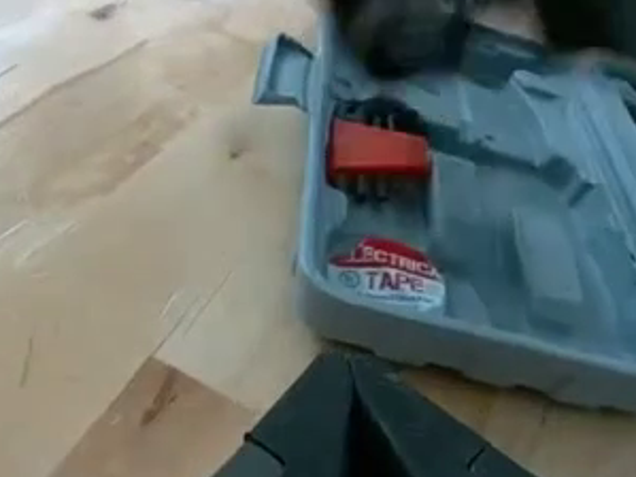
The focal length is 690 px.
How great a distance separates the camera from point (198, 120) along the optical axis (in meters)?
0.257

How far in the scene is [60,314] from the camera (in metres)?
0.176

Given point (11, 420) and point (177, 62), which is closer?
point (11, 420)

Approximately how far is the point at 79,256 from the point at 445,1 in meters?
0.135

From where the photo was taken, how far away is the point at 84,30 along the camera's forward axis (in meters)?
0.280

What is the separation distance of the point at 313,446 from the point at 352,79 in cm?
20.9

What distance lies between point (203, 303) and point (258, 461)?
4.96 inches

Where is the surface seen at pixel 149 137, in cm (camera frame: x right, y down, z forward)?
(-6.0, -3.5, 24.1)

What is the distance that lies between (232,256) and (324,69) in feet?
0.281

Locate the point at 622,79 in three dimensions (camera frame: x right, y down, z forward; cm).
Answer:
(14.3, -7.5, 33.7)

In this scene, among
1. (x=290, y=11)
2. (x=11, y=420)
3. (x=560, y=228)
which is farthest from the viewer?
(x=290, y=11)

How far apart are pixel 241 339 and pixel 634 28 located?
125mm

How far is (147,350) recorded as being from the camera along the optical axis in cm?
17.6

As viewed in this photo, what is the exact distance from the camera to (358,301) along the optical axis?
0.182 meters

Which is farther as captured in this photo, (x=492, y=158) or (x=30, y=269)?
(x=492, y=158)

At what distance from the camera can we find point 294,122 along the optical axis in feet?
0.896

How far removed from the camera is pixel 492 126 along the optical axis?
0.283 metres

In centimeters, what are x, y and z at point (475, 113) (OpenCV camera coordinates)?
(6.3, -5.0, 28.8)

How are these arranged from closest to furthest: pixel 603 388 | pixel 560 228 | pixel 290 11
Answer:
pixel 603 388, pixel 560 228, pixel 290 11

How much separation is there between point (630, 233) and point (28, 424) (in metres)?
0.206

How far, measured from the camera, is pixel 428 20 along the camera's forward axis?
0.728ft

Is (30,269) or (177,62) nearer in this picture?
(30,269)

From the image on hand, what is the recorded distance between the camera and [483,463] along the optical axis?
0.071 m
